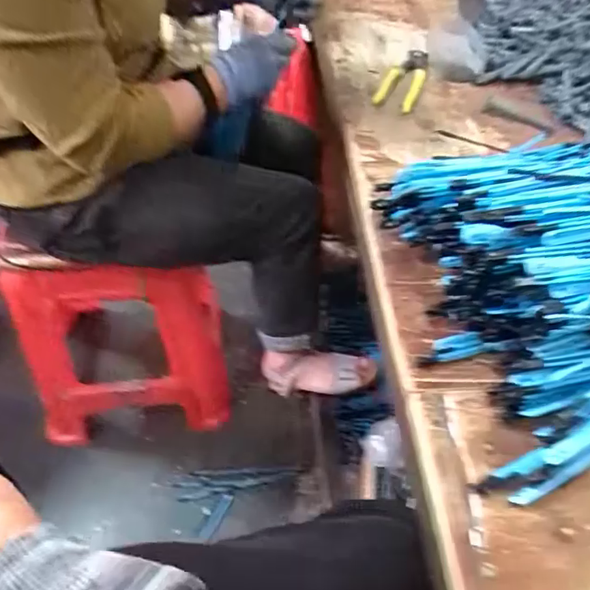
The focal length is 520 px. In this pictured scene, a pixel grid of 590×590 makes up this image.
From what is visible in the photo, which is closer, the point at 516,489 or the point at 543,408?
the point at 516,489

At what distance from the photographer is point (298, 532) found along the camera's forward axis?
0.41 metres

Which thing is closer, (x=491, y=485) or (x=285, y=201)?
(x=491, y=485)

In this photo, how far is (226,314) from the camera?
4.547 feet

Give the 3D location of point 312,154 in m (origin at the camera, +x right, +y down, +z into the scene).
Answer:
(0.038, -0.269, 1.041)

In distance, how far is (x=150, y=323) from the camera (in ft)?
4.73

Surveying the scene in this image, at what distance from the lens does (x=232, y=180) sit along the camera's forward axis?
0.84 metres

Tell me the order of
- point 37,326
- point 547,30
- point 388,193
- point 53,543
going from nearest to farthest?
point 53,543, point 388,193, point 547,30, point 37,326

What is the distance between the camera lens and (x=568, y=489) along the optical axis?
13.10 inches

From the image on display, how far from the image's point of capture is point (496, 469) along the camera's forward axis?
0.34m

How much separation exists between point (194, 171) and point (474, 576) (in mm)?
674

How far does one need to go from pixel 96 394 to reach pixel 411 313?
84.9cm

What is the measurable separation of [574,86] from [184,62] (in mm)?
566

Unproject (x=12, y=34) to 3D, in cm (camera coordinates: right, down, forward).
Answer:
(-26.0, -23.9, 53.5)

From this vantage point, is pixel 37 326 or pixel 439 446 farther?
pixel 37 326

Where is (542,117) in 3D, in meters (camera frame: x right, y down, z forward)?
(0.328, -0.234, 0.684)

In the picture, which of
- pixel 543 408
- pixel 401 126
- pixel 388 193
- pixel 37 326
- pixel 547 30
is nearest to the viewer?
pixel 543 408

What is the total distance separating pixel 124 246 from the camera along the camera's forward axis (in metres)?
0.80

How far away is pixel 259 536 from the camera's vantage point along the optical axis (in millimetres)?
416

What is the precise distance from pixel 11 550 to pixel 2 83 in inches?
20.05

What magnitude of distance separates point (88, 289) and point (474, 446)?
754mm

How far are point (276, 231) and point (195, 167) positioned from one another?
15.2 centimetres

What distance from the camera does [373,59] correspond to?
0.84 m
